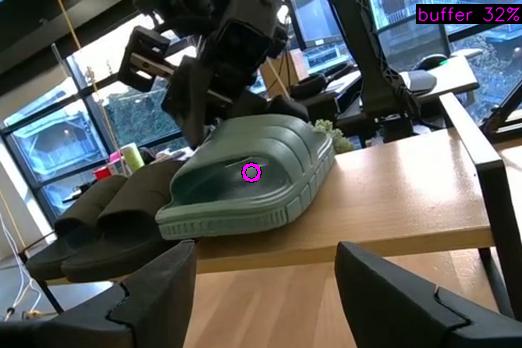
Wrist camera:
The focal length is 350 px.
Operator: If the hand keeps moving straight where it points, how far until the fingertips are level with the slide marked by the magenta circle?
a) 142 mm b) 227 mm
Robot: a) 142 mm
